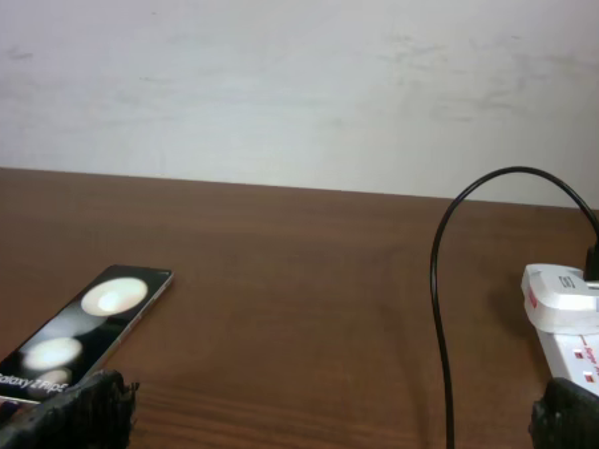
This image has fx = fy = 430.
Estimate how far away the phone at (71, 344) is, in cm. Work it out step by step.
Physical span ≈ 16.3 cm
Endpoints: (9, 400), (157, 269)
Span in pixels = √((157 − 9)² + (400 − 269)²) = 198 px
Depth = focal length × physical span / span in pixels = 430 × 16.3 / 198 = 35.4 cm
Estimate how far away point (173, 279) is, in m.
0.43
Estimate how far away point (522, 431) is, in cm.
28.4
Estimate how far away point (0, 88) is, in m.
0.63
